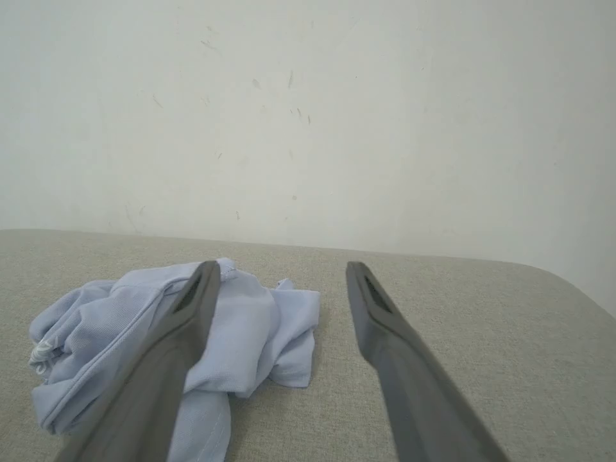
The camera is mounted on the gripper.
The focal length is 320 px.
Q: Distance, point (254, 224) to the garment located at (229, 341)?
Options: 18.6 inches | 10.5 inches
A: 18.6 inches
Q: I need to know if point (283, 276) is closer than 7 inches to the camera.
Options: No | Yes
A: No
Q: Where along the depth axis is the garment located at (229, 341), counting from the camera?
Options: 2.2 inches | 8.9 inches | 5.6 inches | 3.5 inches
A: 8.9 inches
